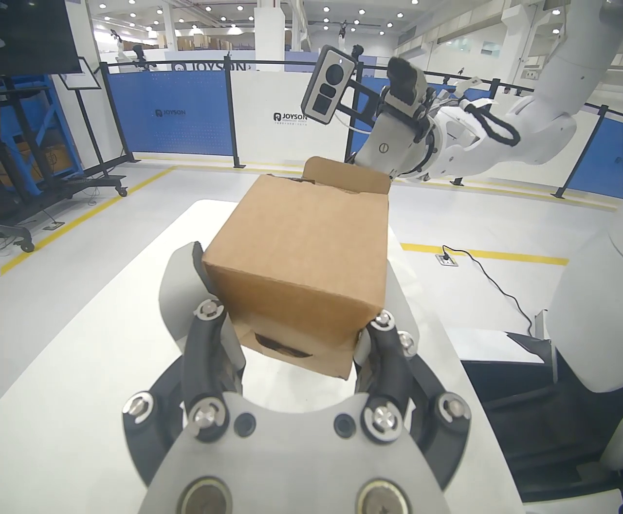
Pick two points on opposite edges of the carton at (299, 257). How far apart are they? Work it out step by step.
True size ≈ 7.5 cm
Edges: (218, 232), (385, 284)
Apparent size = √((385 − 218)² + (284 − 232)²) = 175 px
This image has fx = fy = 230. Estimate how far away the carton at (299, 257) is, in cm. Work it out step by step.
Distance = focal length × true size / apparent size = 230 × 7.5 / 175 = 9.9 cm
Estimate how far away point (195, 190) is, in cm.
242.0
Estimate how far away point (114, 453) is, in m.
0.218
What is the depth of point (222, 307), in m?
0.087
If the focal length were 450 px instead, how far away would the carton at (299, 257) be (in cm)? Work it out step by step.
Distance = focal length × true size / apparent size = 450 × 7.5 / 175 = 19.3 cm
